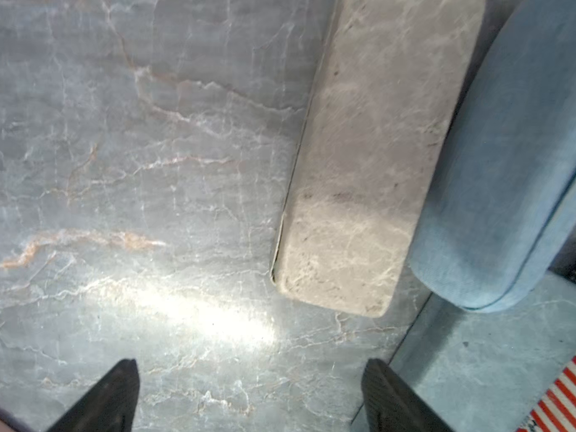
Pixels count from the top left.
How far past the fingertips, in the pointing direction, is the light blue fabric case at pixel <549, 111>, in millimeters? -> 71 millimeters.
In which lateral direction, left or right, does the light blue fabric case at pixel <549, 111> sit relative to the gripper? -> Right.
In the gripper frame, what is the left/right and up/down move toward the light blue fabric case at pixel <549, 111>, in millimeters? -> Right by 134 millimeters, then up by 71 millimeters.
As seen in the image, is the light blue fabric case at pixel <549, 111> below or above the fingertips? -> Above.
